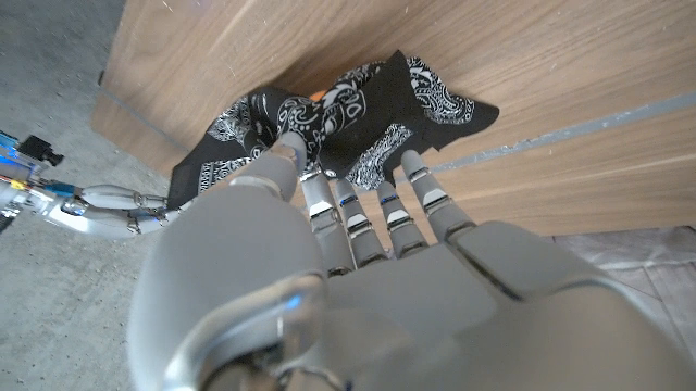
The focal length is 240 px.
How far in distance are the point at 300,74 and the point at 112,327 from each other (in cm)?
75.3

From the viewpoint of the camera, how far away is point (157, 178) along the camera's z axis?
28.62 inches

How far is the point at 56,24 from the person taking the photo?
0.614 m

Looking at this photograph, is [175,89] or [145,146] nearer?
[175,89]

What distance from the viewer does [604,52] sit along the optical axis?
0.264 meters

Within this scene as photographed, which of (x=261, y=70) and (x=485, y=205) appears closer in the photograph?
(x=261, y=70)

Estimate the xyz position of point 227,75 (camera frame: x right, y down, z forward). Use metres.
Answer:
(-0.194, -0.197, 0.409)

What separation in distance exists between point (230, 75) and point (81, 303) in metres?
0.642

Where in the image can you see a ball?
[319,97]

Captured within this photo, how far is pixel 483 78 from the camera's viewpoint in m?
0.314

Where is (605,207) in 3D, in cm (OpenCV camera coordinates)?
(45.8, 1.0, 42.3)

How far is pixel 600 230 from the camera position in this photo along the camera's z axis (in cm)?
46.3

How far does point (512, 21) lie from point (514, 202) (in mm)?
311

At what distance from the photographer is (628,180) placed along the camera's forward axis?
37.3cm

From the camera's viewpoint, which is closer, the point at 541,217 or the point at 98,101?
the point at 541,217

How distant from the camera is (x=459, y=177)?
0.456m

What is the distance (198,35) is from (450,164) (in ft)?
1.482

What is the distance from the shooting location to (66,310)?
57.1 centimetres
